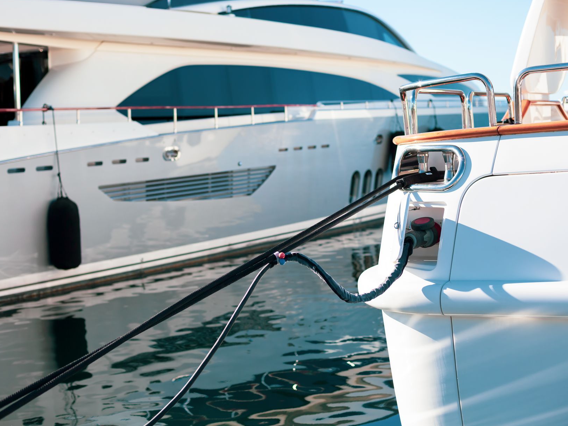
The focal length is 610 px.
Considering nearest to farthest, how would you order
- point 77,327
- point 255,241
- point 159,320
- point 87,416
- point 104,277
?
point 159,320 < point 87,416 < point 77,327 < point 104,277 < point 255,241

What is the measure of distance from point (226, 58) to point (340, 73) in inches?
100

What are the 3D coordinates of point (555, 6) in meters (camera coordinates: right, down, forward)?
(1.76, -1.34, 3.99)

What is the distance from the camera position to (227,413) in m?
3.55

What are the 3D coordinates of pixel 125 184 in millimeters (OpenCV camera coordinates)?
(-1999, -364, 7677)

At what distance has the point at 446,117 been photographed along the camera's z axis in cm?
1227

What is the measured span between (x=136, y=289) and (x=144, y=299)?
552mm

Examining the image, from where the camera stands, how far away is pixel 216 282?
208cm

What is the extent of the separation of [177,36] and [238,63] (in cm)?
128

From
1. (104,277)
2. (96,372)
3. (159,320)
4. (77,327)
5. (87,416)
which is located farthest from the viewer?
(104,277)

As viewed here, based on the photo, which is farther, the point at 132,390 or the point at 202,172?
the point at 202,172

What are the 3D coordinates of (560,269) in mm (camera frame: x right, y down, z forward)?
(961, 196, 2149)

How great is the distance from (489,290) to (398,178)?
0.62 meters

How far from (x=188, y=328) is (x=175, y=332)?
127mm

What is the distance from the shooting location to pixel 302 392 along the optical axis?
381 centimetres

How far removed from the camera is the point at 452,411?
7.59 ft

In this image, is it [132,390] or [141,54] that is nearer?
[132,390]

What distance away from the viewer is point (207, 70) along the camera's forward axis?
30.8ft

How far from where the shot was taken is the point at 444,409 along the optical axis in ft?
7.65

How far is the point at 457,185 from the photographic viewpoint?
2349 millimetres

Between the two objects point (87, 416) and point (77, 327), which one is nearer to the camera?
point (87, 416)

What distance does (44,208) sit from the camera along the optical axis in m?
7.06

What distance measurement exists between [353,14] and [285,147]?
419cm
